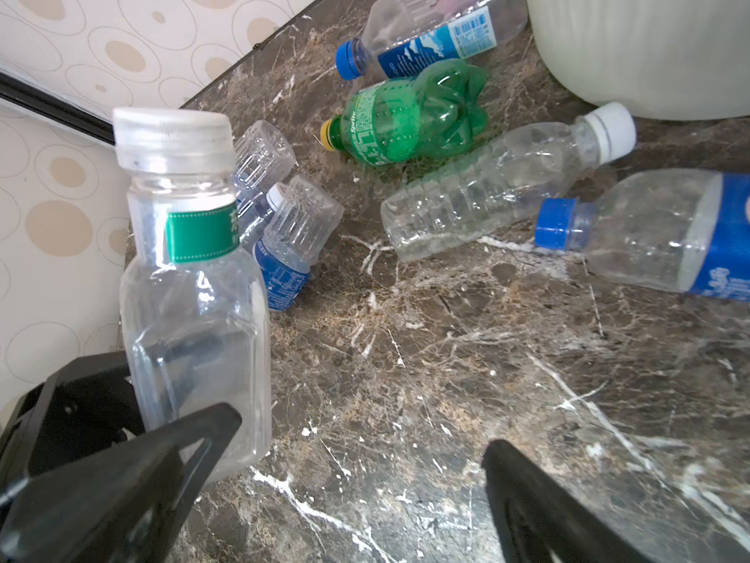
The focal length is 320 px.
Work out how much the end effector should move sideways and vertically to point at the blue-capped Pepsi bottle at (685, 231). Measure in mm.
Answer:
168 mm to the right and 40 mm up
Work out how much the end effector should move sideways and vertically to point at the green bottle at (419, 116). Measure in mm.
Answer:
66 mm to the right and 83 mm up
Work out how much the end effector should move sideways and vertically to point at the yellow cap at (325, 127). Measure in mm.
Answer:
4 mm to the left and 72 mm up
